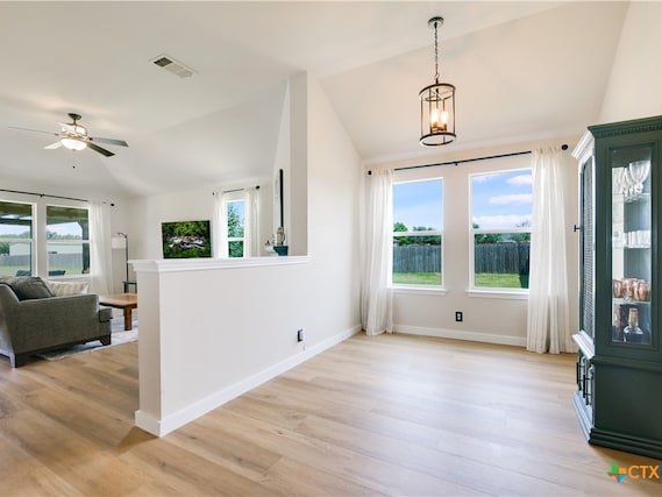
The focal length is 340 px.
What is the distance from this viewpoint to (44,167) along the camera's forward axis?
6.31m

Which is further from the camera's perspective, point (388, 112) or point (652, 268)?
point (388, 112)

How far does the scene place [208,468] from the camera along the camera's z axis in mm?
1791

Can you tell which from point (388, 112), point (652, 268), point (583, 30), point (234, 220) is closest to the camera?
point (652, 268)

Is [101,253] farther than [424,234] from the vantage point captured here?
Yes

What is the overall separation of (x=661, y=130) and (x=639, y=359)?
4.23 ft

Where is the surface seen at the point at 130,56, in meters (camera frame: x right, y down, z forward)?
(-1.95, -1.87, 3.29)

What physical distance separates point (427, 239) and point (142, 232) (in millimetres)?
6682

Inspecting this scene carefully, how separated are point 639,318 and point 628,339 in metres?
0.14

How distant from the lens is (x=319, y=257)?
3.82 m

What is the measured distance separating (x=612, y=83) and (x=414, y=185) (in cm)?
226

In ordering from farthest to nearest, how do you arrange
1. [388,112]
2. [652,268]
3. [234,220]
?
[234,220] > [388,112] > [652,268]

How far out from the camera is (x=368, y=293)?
472 centimetres

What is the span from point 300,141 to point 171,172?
13.2 ft

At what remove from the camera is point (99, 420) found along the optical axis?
7.54 feet

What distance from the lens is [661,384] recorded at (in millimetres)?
1855

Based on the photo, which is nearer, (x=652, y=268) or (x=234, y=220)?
(x=652, y=268)

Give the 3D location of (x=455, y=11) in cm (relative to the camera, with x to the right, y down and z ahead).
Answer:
(101, -193, 272)

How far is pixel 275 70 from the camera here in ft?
11.8

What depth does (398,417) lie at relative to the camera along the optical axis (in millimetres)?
2318

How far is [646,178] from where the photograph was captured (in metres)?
1.93

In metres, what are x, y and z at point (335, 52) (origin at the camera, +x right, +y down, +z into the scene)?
(0.05, -1.92, 3.30)

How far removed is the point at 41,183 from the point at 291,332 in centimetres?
670
